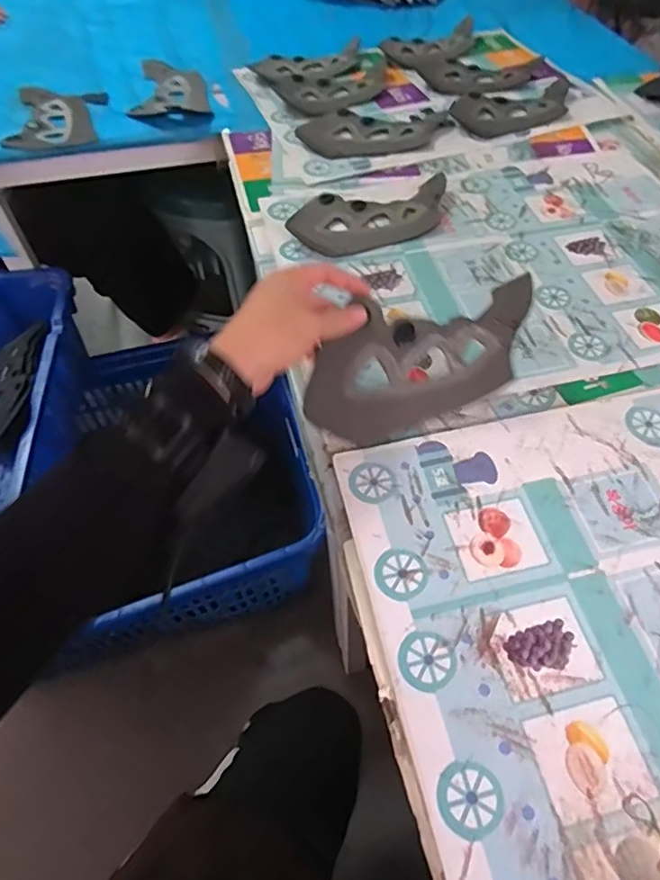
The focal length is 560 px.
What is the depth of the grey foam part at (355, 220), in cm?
69.2
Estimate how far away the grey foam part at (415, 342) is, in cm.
50.3
